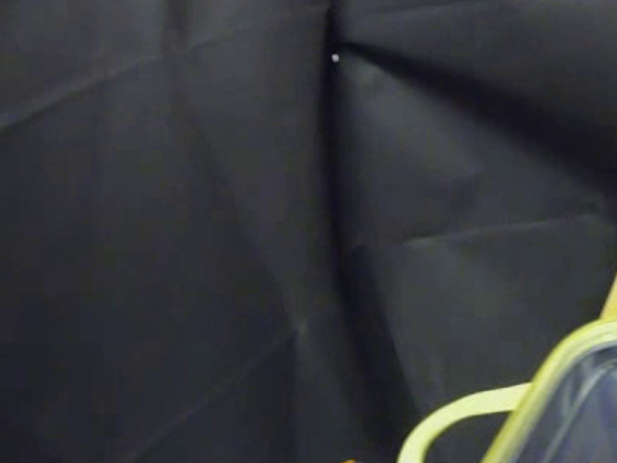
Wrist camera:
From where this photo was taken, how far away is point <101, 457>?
19.2 in
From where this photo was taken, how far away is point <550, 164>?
23.3 in
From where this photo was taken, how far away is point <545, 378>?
10.4 in
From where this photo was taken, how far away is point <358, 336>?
28.6 in
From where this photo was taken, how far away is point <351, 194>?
27.7 in
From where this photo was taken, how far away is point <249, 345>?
23.7 in
